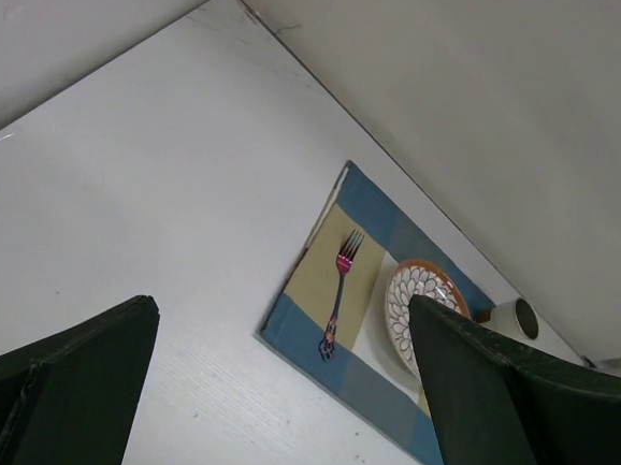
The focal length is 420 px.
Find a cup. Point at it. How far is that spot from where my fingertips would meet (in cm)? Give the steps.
Where the fingertips would meet: pixel (281, 304), depth ≈ 14.9 cm
Cup: pixel (511, 319), depth ≈ 71.4 cm
Forward = object depth - fingertip depth = 71.4 - 14.9 = 56.5 cm
Right of the fingertips ≈ 37.1 cm
Down from the fingertips ≈ 8.8 cm
Total distance = √(forward² + right² + down²) = √(56.5² + 37.1² + 8.8²) = 68.2 cm
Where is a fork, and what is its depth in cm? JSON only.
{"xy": [349, 249], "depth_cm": 63.8}
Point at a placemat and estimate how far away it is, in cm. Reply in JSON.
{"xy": [365, 375], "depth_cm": 57.3}
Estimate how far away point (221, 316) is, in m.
0.48
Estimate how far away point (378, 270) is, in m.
0.66
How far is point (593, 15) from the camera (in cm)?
55.7
